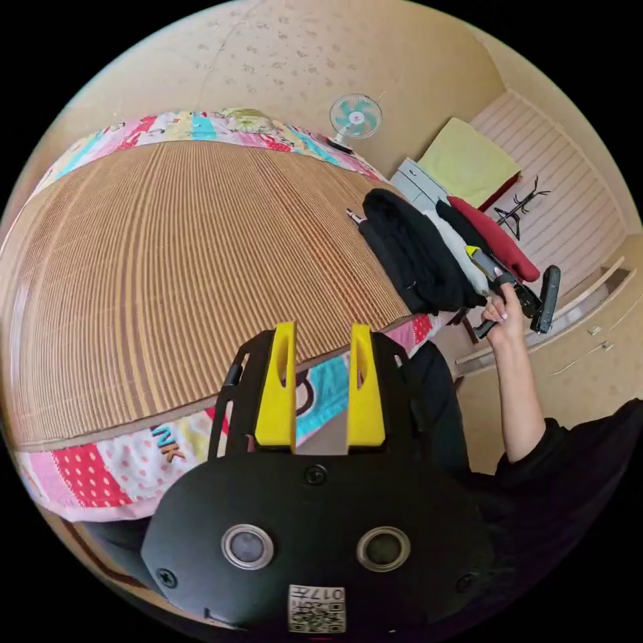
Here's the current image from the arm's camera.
[INFO] depth reading for pixel (341, 342): 12 in
[INFO] depth at pixel (441, 450): 12 in
[INFO] depth to pixel (483, 245): 18 in
[INFO] pixel (238, 319) distance to camera: 9 in
